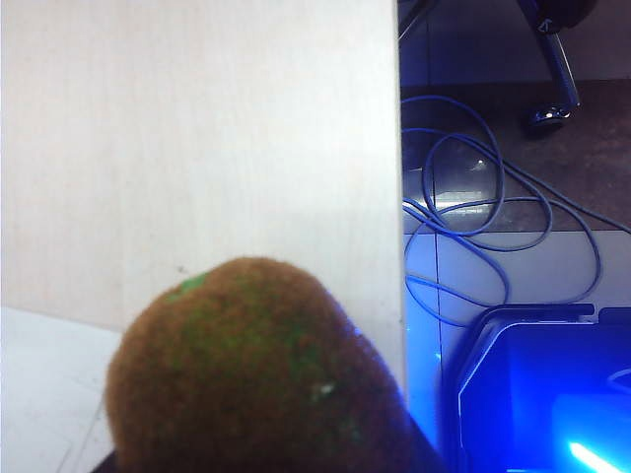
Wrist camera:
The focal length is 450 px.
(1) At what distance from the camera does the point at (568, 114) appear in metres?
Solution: About 0.816 m from the camera.
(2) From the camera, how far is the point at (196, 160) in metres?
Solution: The point at (196, 160) sits about 0.133 m away.
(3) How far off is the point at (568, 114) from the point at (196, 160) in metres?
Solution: Close to 0.859 m.
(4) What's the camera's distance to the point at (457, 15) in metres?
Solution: Depth: 0.893 m.
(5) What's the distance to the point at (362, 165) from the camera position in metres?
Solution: Somewhere near 0.131 m.
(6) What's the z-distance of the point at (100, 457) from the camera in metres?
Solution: I'd say 0.124 m.
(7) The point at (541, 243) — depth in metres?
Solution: It's about 0.848 m away.
